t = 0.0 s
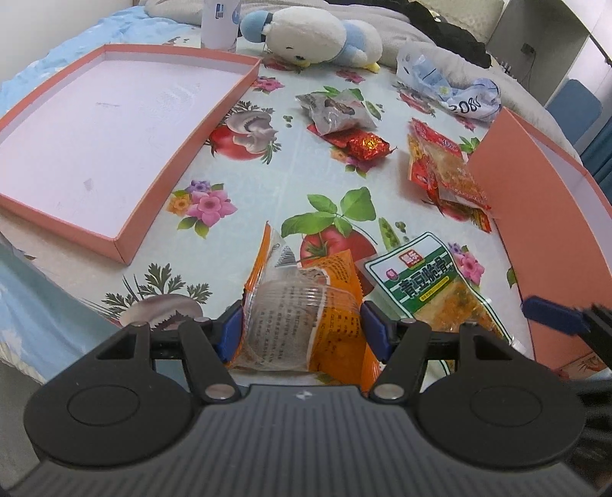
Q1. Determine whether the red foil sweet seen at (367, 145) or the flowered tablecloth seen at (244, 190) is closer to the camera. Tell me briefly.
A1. The flowered tablecloth, it seems.

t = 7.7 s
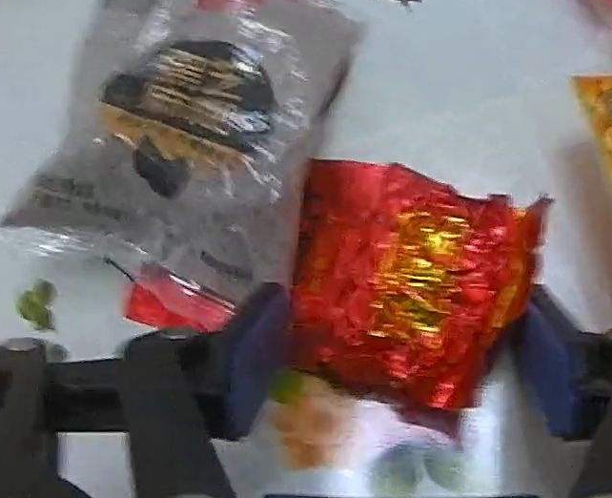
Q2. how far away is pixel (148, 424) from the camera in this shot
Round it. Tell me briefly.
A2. Roughly 0.08 m from the viewpoint.

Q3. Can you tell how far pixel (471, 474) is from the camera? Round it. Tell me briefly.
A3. Estimated at 0.16 m.

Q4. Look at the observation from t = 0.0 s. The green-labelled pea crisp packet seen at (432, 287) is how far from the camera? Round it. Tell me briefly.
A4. Around 0.22 m.

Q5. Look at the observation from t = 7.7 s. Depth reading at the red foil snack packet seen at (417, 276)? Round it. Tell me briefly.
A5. 0.16 m.

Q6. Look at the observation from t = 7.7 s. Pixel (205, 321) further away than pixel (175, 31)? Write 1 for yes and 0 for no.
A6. 0

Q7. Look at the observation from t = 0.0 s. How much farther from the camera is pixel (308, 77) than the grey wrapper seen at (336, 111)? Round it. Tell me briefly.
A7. Close to 0.09 m.

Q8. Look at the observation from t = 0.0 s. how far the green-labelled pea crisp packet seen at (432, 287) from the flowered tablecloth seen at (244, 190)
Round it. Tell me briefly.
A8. 0.18 m

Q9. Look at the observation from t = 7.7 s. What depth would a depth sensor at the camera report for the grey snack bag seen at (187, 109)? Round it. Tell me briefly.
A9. Around 0.18 m.

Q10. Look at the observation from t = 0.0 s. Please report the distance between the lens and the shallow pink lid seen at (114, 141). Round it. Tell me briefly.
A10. About 0.25 m from the camera.

